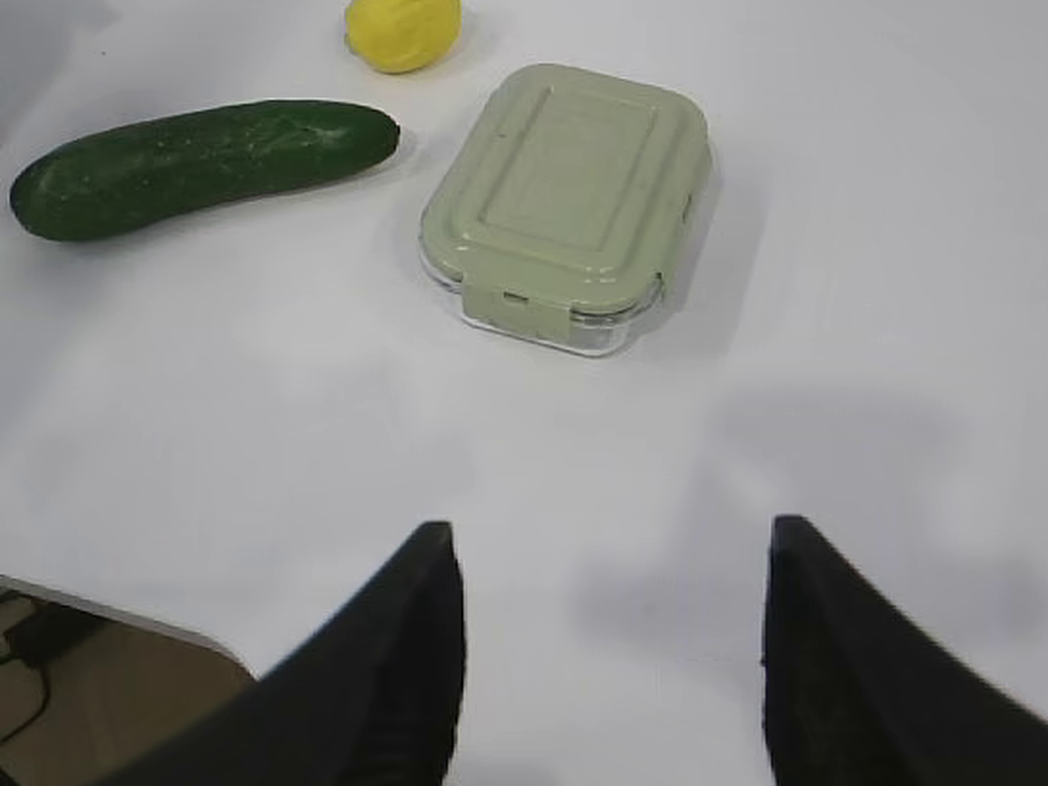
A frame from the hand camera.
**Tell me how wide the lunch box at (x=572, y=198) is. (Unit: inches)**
Just about 4.2 inches.

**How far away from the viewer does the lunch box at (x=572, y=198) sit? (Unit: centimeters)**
The camera is 39.0 centimeters from the lunch box at (x=572, y=198).

